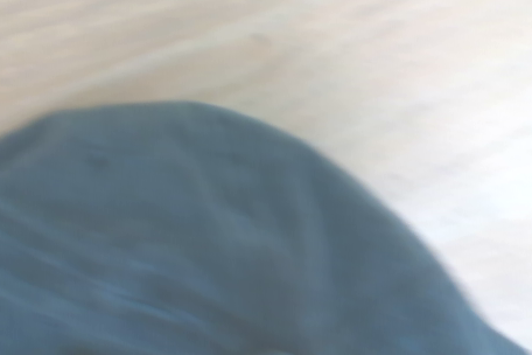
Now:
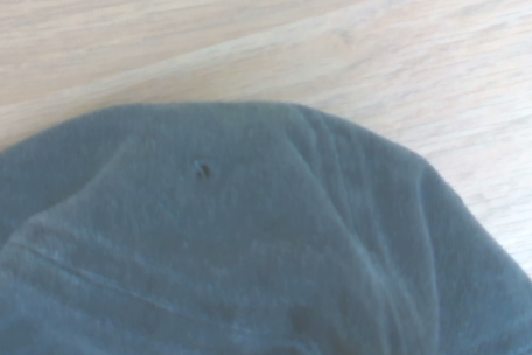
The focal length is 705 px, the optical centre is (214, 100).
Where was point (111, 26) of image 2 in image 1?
[53, 42]
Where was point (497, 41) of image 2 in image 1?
[391, 34]
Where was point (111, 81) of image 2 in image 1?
[56, 89]
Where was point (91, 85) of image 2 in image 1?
[39, 94]
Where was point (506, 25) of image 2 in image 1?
[398, 19]
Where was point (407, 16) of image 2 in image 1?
[311, 18]
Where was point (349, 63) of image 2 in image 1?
[263, 61]
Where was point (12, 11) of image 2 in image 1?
out of view
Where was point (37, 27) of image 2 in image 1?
out of view
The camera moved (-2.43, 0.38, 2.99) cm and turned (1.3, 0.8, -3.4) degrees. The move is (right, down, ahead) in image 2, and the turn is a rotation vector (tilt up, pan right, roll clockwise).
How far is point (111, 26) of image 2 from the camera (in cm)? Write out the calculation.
Same point in image 1: (53, 42)
Lens distortion: small
Without the rotation = (53, 42) rotated by (-1.3, -0.8, 3.4) degrees = (46, 48)
Disparity in x = 46 - 111 = -65 px
Pixels from centre = 46 - 214 = -168 px
Depth = (focal length · move right - pixels from centre · move ahead) / disparity = (705 · (-2.43) - (-168) · 2.99) / (-65) = (-1713.15 - (-502.32)) / (-65) = -1210.83 / (-65) = 18.6 cm
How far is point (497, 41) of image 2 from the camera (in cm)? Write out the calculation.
Same point in image 1: (391, 34)
Lens distortion: small
Without the rotation = (391, 34) rotated by (-1.3, -0.8, 3.4) degrees = (383, 61)
Disparity in x = 383 - 497 = -114 px
Pixels from centre = 383 - 214 = 169 px
Depth = (focal length · move right - pixels from centre · move ahead) / disparity = (705 · (-2.43) - 169 · 2.99) / (-114) = (-1713.15 - 505.31) / (-114) = -2218.46 / (-114) = 19.5 cm
